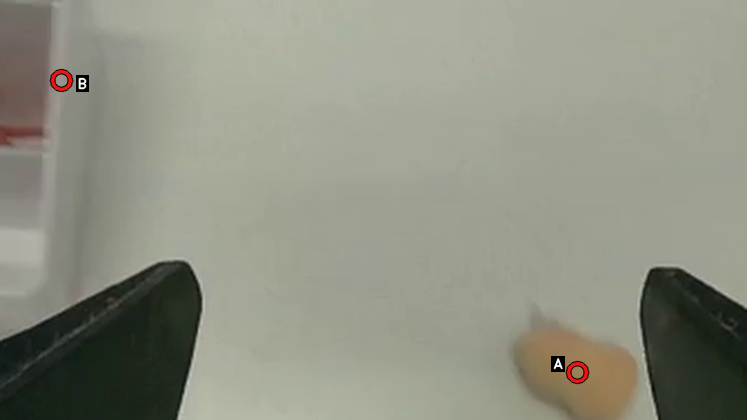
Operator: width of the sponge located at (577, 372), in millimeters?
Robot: 35 mm
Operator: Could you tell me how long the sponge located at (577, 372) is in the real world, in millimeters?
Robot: 58 mm
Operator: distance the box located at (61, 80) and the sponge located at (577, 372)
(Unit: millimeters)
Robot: 243 mm
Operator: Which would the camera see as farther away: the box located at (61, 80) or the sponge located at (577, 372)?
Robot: the sponge
